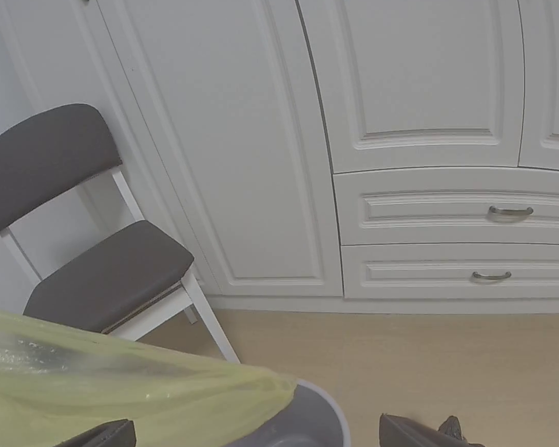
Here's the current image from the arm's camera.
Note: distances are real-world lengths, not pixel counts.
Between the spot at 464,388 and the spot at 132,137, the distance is one hundred four centimetres.
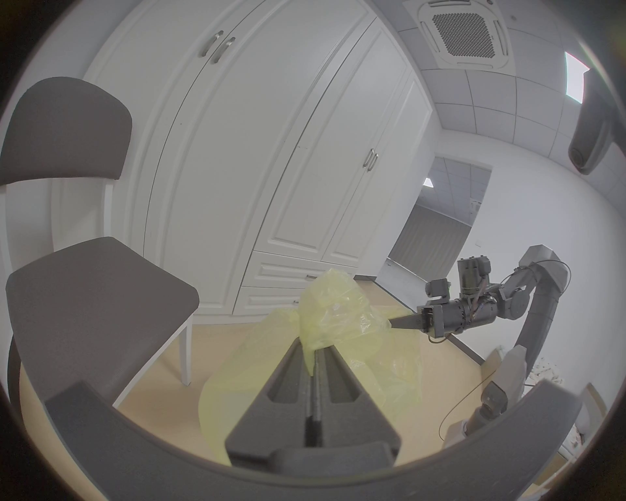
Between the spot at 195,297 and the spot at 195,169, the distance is thirty-eight centimetres.
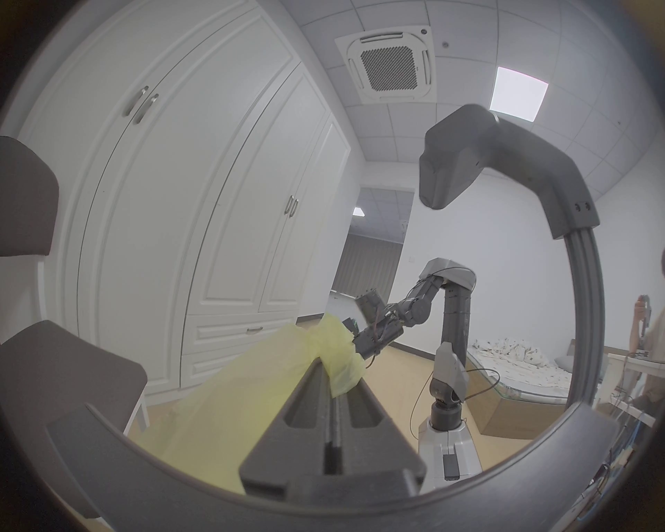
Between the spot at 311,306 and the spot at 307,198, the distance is one hundred eighty-eight centimetres.
